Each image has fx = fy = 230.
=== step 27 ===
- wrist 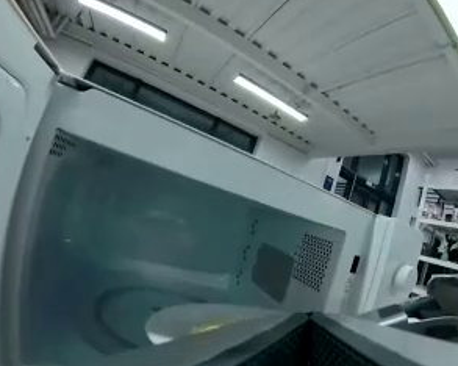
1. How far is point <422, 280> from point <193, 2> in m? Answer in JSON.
{"value_m": 4.66}
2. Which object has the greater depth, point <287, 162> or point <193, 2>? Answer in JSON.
{"value": "point <287, 162>"}
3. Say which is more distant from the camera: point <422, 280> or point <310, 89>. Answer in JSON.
{"value": "point <310, 89>"}
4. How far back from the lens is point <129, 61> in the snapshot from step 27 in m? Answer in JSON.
{"value_m": 4.28}
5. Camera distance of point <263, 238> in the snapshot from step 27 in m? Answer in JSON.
{"value_m": 0.42}
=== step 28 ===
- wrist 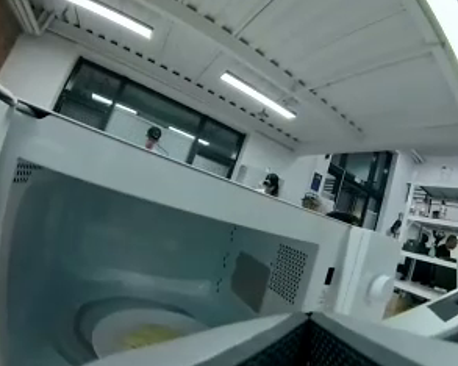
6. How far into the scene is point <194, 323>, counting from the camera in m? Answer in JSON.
{"value_m": 0.32}
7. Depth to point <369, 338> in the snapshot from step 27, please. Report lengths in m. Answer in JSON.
{"value_m": 0.06}
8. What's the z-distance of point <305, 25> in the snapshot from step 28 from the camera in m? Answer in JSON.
{"value_m": 2.20}
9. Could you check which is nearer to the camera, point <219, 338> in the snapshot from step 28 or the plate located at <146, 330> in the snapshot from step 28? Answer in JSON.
{"value": "point <219, 338> in the snapshot from step 28"}
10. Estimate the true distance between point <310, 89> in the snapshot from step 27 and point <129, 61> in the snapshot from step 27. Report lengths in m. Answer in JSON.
{"value_m": 3.32}
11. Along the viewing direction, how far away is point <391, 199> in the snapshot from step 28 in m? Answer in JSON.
{"value_m": 3.82}
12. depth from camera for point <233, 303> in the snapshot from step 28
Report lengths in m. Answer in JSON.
{"value_m": 0.38}
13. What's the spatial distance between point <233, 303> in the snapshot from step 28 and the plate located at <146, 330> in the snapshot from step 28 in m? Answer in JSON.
{"value_m": 0.16}
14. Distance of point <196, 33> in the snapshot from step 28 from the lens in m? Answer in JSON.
{"value_m": 2.81}
